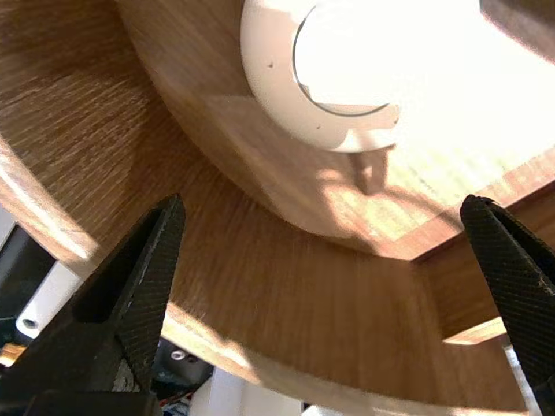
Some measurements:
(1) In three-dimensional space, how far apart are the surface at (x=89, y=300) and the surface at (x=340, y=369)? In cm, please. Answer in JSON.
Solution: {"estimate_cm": 13.7}
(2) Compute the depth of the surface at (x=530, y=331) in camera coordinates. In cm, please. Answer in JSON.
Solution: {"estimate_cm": 8.2}
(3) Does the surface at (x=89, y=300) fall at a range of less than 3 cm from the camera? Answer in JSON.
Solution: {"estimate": false}
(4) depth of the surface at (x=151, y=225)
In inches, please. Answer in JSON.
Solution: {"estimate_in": 3.8}
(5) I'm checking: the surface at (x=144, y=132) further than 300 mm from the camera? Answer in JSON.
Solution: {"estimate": false}
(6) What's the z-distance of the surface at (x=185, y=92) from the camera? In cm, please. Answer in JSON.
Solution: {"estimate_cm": 21.2}
